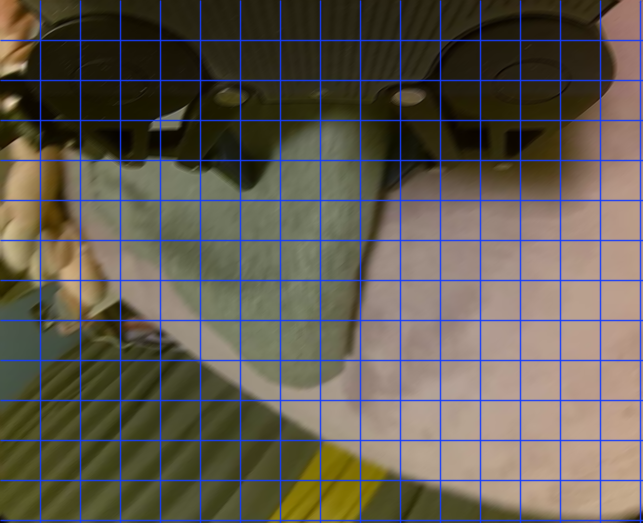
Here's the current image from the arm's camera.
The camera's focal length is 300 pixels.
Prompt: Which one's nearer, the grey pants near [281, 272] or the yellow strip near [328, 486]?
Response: The grey pants

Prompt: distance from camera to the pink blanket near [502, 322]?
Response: 5.3 in

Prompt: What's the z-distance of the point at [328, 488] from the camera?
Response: 31.1 in

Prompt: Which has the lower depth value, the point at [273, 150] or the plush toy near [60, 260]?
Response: The point at [273, 150]

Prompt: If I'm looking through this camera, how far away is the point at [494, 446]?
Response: 7.2 in

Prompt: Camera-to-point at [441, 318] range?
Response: 6.1 in

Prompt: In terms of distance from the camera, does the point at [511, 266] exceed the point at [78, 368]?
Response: No

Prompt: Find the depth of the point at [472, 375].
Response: 6.4 in

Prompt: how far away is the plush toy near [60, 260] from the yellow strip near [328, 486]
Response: 41.4 in

